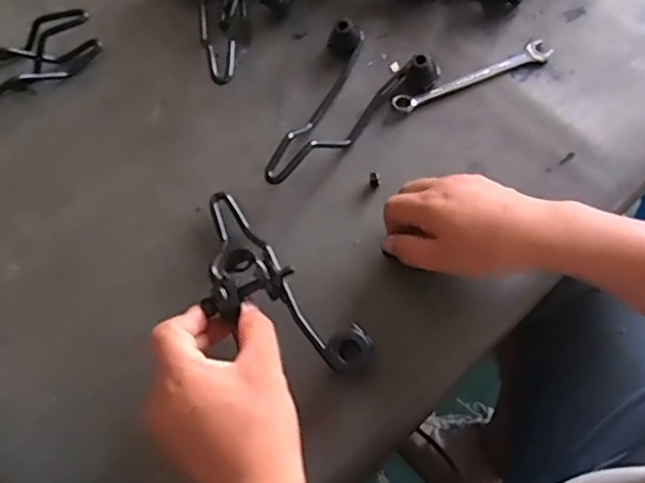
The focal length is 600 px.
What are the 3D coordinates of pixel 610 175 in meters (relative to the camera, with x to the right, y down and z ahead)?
(0.264, -0.060, 0.509)

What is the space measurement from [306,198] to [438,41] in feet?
0.699

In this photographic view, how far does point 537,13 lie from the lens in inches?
22.75

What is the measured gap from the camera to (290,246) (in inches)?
20.59

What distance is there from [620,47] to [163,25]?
47.8cm

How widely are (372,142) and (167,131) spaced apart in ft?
0.650

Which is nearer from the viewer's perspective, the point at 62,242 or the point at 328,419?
the point at 328,419

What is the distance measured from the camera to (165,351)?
413mm

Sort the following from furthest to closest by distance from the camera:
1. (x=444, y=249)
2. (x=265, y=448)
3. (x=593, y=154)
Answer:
(x=593, y=154) > (x=444, y=249) > (x=265, y=448)

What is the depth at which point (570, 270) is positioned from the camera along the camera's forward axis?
406 millimetres

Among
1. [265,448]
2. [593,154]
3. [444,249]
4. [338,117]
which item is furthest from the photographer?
[338,117]

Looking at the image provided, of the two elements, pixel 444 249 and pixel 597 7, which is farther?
pixel 597 7

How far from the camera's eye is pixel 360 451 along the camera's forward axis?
0.457 metres

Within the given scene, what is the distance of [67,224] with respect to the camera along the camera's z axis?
566 mm

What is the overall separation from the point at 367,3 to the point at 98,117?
0.970 feet

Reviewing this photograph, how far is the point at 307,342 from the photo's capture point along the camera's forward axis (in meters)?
0.462

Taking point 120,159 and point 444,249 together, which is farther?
point 120,159

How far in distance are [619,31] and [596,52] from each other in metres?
0.042

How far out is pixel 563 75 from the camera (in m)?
0.549

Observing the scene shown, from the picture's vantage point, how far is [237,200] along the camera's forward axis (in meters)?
0.537

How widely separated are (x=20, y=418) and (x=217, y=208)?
20.6 centimetres

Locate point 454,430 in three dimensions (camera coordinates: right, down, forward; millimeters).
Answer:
(205, 281, 922)

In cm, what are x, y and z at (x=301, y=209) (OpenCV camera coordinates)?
(-1.6, -3.0, 52.7)
